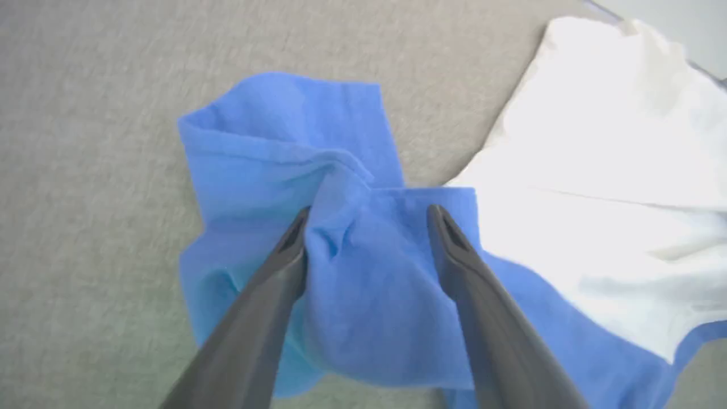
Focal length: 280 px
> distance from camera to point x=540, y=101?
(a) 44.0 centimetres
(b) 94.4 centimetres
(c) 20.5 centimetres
c
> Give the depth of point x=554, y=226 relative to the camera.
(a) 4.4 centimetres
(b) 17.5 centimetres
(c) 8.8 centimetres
b
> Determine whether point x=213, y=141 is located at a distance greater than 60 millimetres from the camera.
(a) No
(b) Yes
b
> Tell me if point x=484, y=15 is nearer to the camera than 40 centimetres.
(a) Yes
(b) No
a
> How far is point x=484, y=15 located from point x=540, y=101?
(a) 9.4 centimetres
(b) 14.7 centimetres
a
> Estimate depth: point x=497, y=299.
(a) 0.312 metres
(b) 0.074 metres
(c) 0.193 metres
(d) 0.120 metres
b
